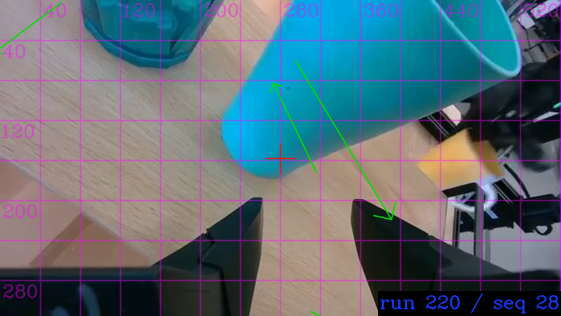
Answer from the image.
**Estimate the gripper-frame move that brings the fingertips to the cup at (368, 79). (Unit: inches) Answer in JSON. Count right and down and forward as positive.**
{"right_in": 0.7, "down_in": -1.9, "forward_in": 0.0}

